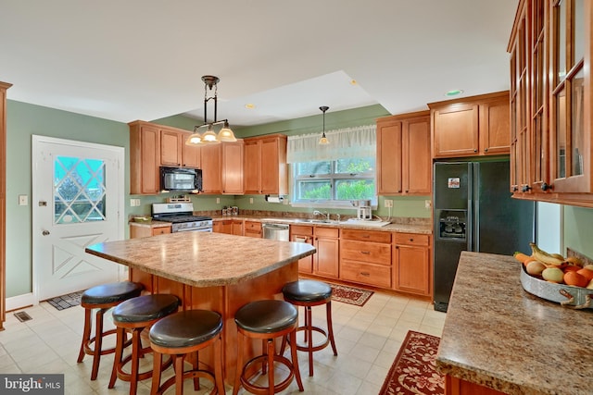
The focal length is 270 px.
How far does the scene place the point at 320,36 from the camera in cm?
188

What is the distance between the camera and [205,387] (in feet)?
6.12

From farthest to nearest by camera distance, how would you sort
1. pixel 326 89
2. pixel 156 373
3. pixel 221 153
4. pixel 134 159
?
pixel 221 153 > pixel 134 159 > pixel 326 89 > pixel 156 373

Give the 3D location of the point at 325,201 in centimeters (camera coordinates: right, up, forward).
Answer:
(50, -6, 469)

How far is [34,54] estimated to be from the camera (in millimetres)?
2141

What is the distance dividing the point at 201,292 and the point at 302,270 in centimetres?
245

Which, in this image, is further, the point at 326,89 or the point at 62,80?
the point at 326,89

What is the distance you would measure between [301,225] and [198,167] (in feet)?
6.94

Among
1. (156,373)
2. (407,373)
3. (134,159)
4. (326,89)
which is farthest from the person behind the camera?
(134,159)

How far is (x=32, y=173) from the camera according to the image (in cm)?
327

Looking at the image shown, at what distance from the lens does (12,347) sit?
7.67 ft

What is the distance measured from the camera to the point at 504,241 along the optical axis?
9.16 feet

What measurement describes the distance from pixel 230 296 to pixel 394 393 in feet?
4.13

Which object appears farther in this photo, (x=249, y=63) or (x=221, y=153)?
(x=221, y=153)

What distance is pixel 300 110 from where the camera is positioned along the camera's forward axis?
14.4 feet

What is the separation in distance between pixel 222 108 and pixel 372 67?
267cm

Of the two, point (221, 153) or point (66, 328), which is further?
point (221, 153)

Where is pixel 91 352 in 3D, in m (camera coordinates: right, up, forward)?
(-1.49, -1.13, 1.98)

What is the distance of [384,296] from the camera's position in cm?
348

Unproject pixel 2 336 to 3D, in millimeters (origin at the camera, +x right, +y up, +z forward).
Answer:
(-2717, -1284, 2523)

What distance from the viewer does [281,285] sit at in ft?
7.29

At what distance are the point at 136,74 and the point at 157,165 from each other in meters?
1.95

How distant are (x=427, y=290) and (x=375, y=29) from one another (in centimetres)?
283
